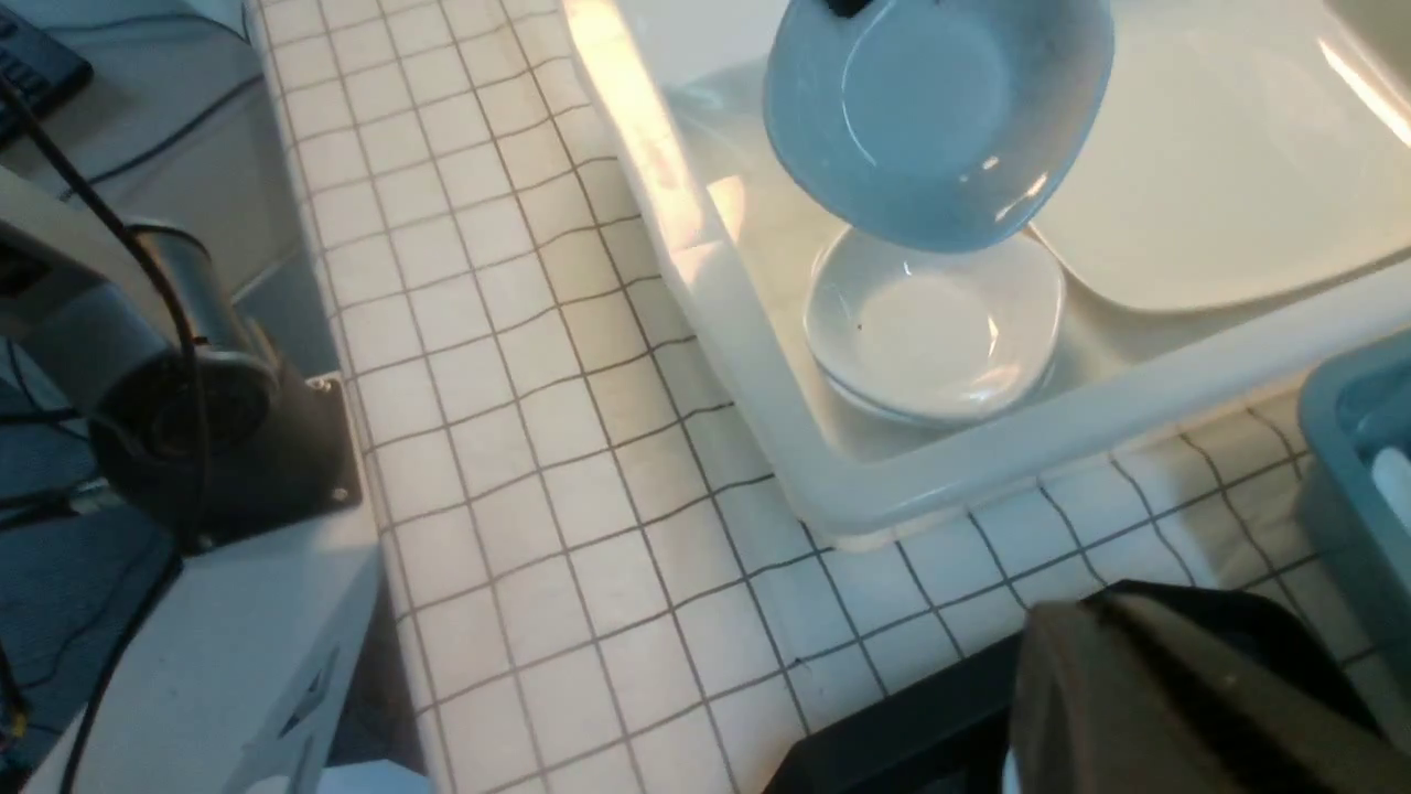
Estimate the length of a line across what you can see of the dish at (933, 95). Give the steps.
Physical span ≈ 13.3 cm
Edges: (766, 126), (1089, 126)
Span in pixels = 1089 - 766 = 323 px
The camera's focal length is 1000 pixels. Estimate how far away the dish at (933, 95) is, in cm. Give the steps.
Depth = focal length · physical span / span in pixels = 1000 · 13.3 / 323 = 41.2 cm
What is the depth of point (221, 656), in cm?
50.7
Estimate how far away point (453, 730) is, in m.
0.460
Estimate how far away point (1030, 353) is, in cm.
50.0
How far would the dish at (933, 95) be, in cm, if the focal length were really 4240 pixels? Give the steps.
Depth = focal length · physical span / span in pixels = 4240 · 13.3 / 323 = 174.6 cm
